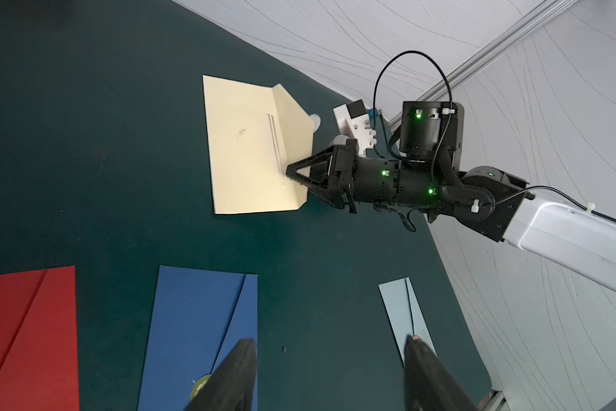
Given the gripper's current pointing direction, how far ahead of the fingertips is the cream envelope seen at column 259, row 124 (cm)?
About 40.5 centimetres, forward only.
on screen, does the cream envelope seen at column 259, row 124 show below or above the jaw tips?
In the photo, the cream envelope seen at column 259, row 124 is above the jaw tips.
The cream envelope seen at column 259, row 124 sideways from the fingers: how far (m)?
I'd say 0.120 metres to the left.
